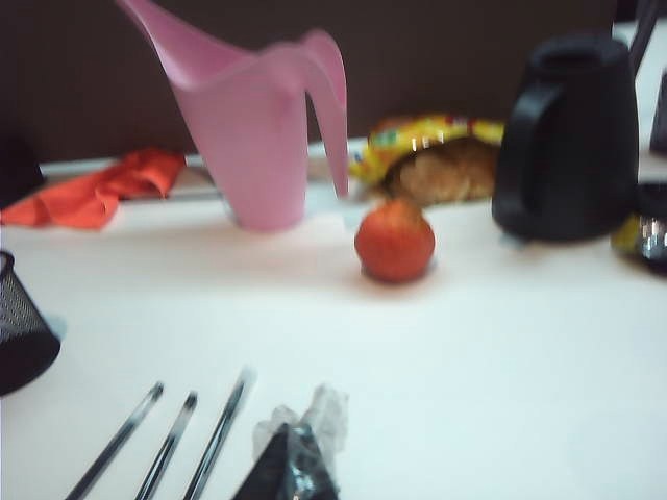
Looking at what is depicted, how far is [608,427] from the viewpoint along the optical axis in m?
0.30

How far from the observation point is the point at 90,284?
1.721 ft

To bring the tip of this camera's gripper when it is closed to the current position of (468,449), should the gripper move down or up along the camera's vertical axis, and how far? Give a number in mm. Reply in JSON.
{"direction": "down", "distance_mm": 88}

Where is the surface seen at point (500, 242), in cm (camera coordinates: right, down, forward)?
(16.4, -0.6, 48.2)

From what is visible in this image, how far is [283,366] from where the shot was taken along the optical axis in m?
0.38

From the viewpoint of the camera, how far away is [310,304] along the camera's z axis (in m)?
0.44

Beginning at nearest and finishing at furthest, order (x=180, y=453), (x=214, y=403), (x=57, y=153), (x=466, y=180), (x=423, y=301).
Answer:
1. (x=180, y=453)
2. (x=214, y=403)
3. (x=423, y=301)
4. (x=466, y=180)
5. (x=57, y=153)

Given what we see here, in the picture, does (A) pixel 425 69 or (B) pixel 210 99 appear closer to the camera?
(B) pixel 210 99

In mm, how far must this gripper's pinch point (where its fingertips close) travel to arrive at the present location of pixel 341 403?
253

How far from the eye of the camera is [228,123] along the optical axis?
467mm

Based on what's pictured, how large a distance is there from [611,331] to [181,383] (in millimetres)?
336

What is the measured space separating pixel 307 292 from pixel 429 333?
0.13 metres

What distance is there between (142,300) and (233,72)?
243 mm

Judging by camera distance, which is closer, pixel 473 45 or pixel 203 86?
pixel 203 86

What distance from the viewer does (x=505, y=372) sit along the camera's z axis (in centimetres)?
34.3

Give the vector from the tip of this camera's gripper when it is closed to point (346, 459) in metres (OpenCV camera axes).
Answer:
(0.013, 0.098, 0.208)

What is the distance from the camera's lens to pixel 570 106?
1.299 ft

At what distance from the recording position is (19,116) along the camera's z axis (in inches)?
31.09

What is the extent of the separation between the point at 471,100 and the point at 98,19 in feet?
1.78

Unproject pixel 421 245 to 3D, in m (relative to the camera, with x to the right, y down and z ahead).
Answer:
(0.073, -0.003, 0.422)

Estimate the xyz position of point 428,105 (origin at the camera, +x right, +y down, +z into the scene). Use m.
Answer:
(0.134, -0.214, 0.711)

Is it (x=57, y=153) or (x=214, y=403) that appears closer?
(x=214, y=403)

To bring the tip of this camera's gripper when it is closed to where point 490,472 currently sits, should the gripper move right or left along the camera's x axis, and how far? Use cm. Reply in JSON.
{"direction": "right", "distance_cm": 9.9}

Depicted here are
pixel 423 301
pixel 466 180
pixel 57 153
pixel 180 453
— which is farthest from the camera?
pixel 57 153

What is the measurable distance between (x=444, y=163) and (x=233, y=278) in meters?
0.28

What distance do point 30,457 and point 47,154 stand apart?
2.129 feet

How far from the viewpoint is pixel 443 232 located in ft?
1.68
